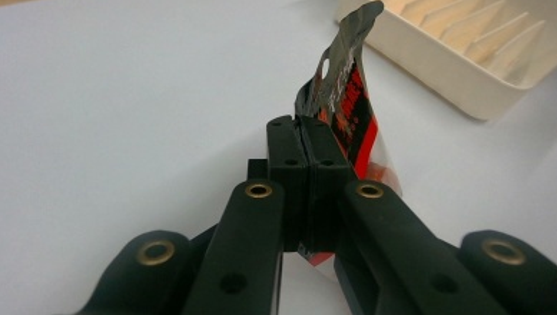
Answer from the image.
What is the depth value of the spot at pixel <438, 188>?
Approx. 253 mm.

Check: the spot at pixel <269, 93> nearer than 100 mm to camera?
No.

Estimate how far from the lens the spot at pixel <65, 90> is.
Approx. 252 mm.

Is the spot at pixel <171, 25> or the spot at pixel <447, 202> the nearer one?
The spot at pixel <447, 202>.

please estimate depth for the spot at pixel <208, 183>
Approx. 221 mm.

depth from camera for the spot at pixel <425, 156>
Approx. 272 mm.

